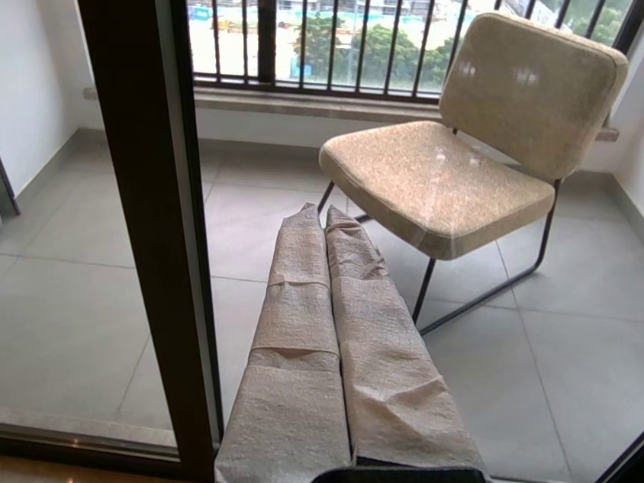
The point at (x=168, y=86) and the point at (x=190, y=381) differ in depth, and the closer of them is the point at (x=168, y=86).
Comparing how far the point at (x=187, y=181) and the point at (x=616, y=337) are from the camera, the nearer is the point at (x=187, y=181).
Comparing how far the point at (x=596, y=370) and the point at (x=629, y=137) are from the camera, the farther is the point at (x=629, y=137).
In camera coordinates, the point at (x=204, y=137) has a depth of 2.13 metres.
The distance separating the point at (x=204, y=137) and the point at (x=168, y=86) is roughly 1.66 metres.
